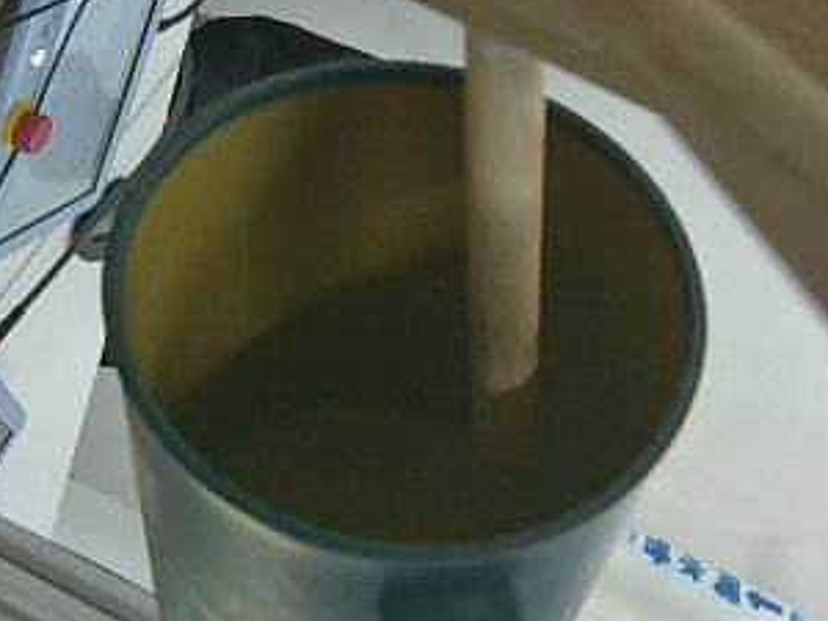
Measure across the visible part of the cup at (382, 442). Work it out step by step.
Real size ≈ 6.7 cm
Edges: (133, 442), (669, 442)
Size in the image = 669 − 133 = 536 px
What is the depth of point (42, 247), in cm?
108.1
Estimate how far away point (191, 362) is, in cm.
20.7
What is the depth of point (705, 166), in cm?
8.9
